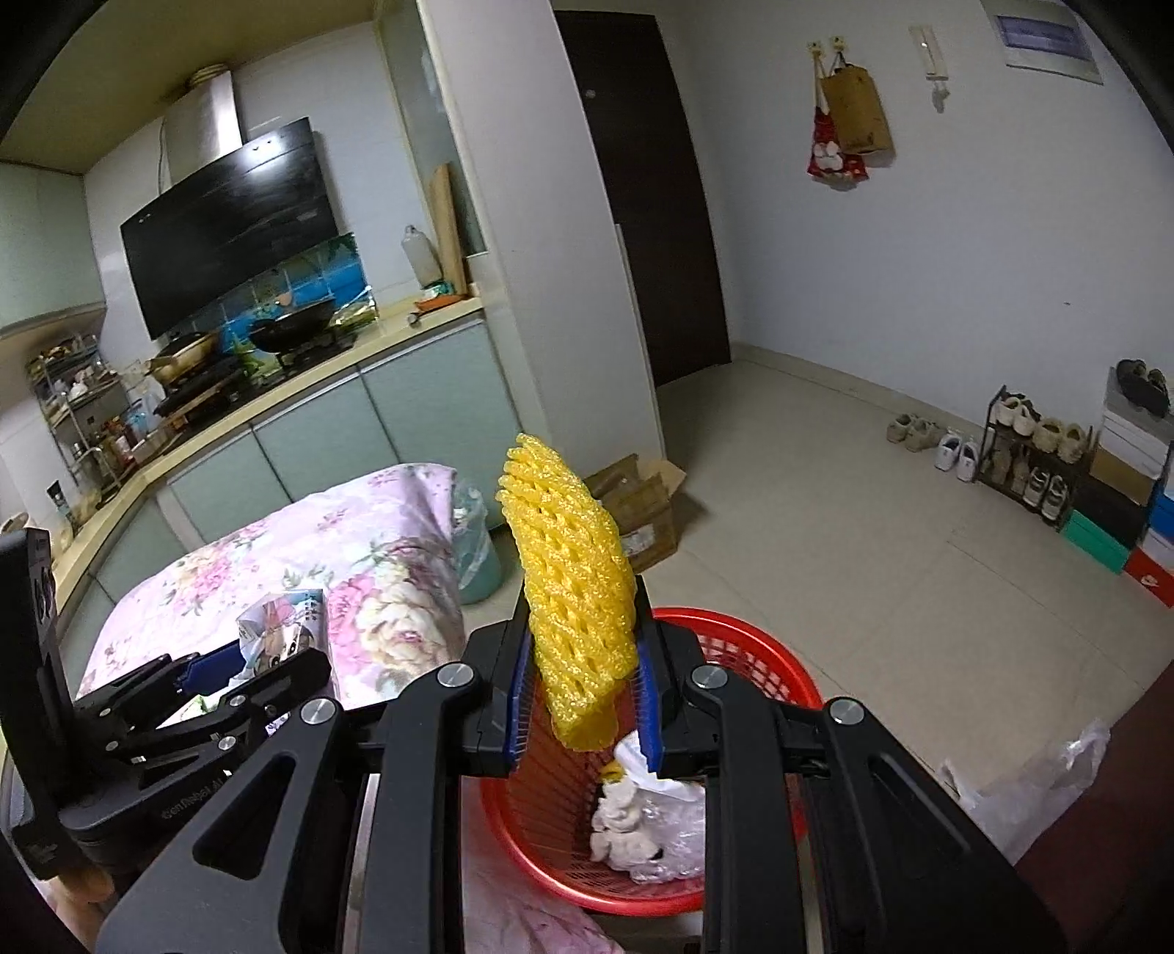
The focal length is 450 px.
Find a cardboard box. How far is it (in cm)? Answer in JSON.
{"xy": [633, 488], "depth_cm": 113.5}
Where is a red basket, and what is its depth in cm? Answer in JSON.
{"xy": [540, 809], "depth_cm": 24.7}
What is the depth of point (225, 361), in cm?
113.0
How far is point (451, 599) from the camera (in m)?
0.426
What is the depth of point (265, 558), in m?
0.451
